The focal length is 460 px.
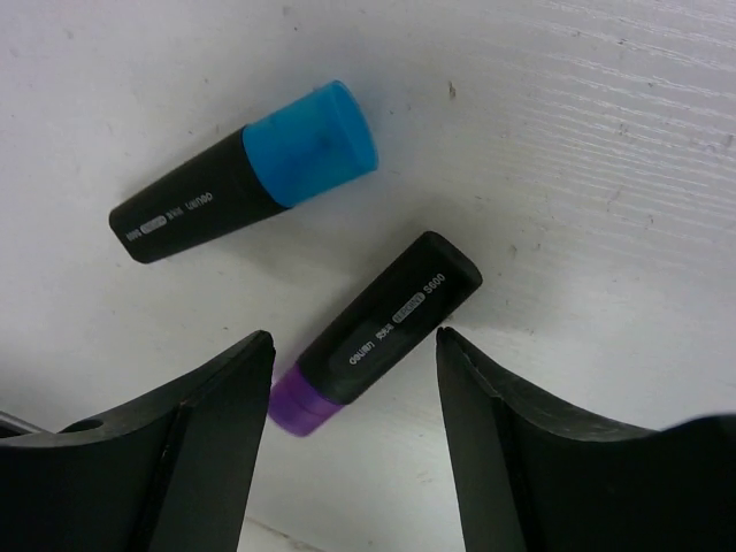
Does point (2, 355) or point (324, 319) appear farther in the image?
point (2, 355)

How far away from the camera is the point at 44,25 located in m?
0.146

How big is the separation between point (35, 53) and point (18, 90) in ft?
0.058

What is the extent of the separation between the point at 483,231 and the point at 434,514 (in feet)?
0.478

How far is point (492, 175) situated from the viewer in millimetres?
128

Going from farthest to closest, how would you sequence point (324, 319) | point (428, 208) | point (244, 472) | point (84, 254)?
point (84, 254)
point (324, 319)
point (428, 208)
point (244, 472)

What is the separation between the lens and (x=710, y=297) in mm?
127

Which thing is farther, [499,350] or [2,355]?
[2,355]

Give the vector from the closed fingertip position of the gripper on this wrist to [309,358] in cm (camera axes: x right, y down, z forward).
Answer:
(-1.7, 1.0, 1.8)

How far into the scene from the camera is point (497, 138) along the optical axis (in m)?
0.123

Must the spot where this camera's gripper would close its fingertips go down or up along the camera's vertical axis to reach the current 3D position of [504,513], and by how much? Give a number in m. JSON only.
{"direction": "down", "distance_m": 0.019}

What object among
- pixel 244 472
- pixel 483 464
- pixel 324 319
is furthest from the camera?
pixel 324 319

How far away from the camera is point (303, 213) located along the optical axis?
0.152 meters

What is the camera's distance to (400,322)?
0.149 metres

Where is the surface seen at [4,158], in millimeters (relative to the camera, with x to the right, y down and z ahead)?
(-146, -48, 180)

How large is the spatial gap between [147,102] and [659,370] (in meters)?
0.187

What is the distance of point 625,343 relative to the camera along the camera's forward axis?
0.465 feet

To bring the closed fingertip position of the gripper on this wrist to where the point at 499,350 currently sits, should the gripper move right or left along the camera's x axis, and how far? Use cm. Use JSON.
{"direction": "right", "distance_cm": 5.0}

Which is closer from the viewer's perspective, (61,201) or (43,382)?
(61,201)

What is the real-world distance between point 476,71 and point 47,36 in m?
0.139

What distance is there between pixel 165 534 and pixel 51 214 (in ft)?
0.549

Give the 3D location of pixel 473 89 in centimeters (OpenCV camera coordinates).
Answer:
(2.7, -5.0, 11.9)

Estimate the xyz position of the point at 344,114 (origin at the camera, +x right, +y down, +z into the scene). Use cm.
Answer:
(-0.7, -4.4, 12.0)

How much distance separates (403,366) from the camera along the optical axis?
0.173 meters

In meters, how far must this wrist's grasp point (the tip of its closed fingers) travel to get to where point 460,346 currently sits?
0.040

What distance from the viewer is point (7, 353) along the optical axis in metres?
0.252

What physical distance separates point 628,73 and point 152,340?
0.207 meters
